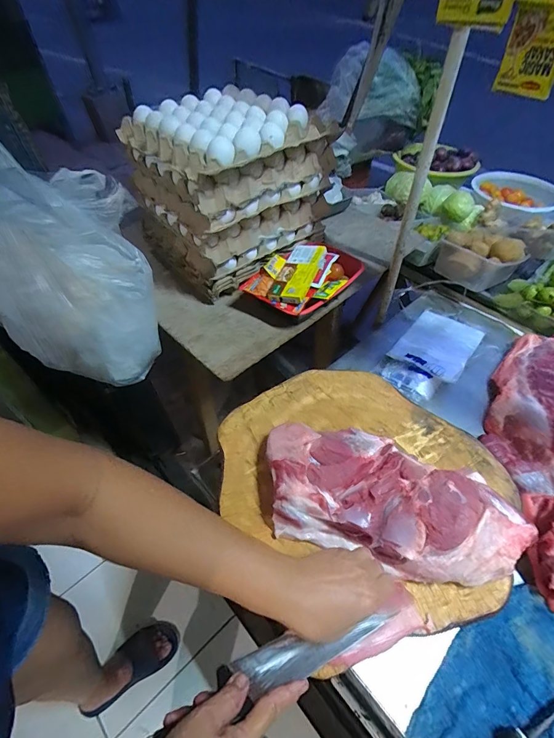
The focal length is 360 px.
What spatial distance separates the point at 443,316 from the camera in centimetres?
86.8

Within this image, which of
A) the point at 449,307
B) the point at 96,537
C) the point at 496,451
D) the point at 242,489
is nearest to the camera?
the point at 96,537

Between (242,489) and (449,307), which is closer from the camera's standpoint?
(242,489)

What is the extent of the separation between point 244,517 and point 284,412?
0.585ft

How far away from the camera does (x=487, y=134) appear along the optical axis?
4.066 ft

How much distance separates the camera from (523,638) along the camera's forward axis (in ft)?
1.581

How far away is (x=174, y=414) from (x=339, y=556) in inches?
47.45

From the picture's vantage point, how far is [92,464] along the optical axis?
12.53 inches

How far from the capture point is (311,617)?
0.351 meters

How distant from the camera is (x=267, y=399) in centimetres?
61.0

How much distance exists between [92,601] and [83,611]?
0.091ft

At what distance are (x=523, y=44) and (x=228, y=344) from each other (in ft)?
1.800

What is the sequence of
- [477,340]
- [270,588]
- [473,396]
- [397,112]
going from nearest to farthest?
[270,588]
[473,396]
[477,340]
[397,112]

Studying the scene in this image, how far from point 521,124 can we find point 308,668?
160.0 cm

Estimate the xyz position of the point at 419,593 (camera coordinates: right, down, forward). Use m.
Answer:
(0.172, 0.272, 0.439)

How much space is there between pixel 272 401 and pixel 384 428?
187 millimetres

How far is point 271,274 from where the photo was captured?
67.4cm

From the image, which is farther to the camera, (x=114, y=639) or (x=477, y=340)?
(x=114, y=639)

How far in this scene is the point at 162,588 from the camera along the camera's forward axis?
3.528ft

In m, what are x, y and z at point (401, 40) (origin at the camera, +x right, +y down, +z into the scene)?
(0.356, -0.939, 1.039)

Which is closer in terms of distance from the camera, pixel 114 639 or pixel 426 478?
pixel 426 478

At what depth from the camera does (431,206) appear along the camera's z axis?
3.645 feet

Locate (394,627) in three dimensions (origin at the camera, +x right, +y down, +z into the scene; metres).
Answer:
(0.132, 0.292, 0.410)
